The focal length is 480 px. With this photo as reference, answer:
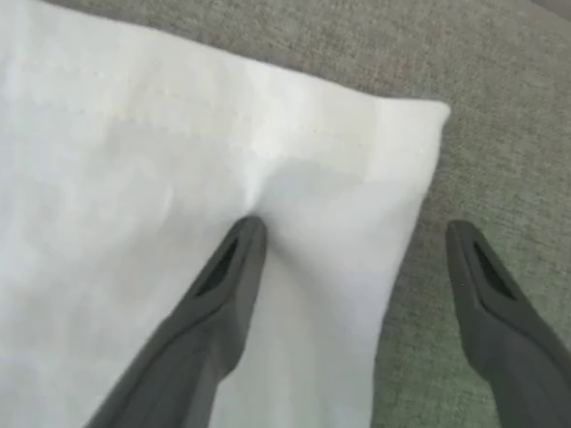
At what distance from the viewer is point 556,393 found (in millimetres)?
71

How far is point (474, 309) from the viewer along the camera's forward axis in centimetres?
9.0

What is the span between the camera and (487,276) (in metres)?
0.10

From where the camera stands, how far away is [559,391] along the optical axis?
7.1 cm

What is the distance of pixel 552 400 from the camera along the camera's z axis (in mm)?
71
